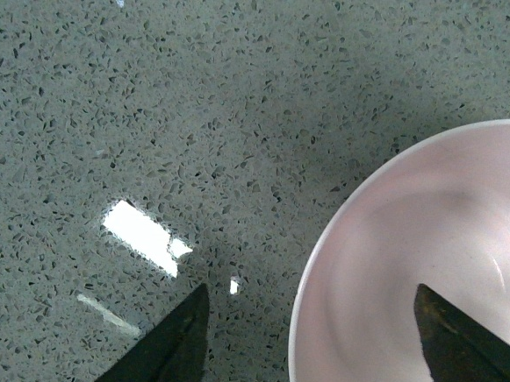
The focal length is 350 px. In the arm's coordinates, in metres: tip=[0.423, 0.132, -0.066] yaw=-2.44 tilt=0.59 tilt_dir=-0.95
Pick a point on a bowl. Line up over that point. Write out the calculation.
Bowl: at (456, 216)
Where the gripper would land: (304, 292)
Error right in the picture: about 0.063 m
Error up in the picture: about 0.024 m
Picture right, in the arm's axes = (cos(yaw), sin(yaw)) = (cos(-2.44), sin(-2.44)) = (-0.764, -0.645)
Picture up, in the arm's axes = (-sin(yaw), cos(yaw)) = (0.645, -0.764)
Move = error right * picture right + error up * picture up = 0.063 * (-0.764, -0.645) + 0.024 * (0.645, -0.764) = (-0.033, -0.059) m
Goal = tip + move = (0.423, 0.132) + (-0.033, -0.059) = (0.390, 0.073) m
Length of the move = sqrt((-0.033)^2 + (-0.059)^2) = 0.068 m
Lined up before moving (within 0.02 m)? 0.068 >= 0.02, so no
